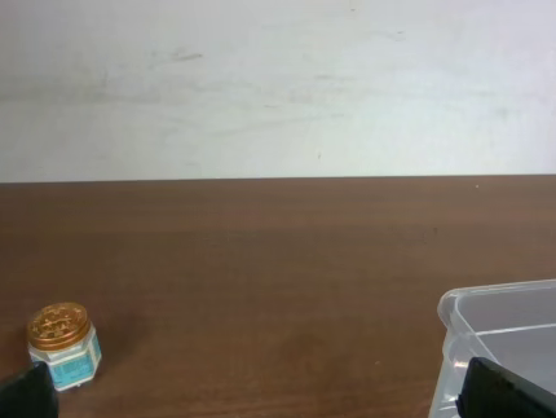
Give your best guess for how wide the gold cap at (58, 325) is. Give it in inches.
1.5
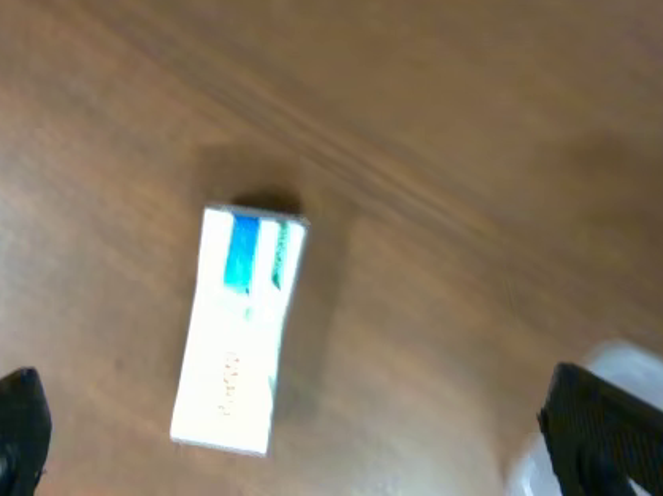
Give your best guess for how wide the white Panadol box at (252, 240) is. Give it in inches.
1.7
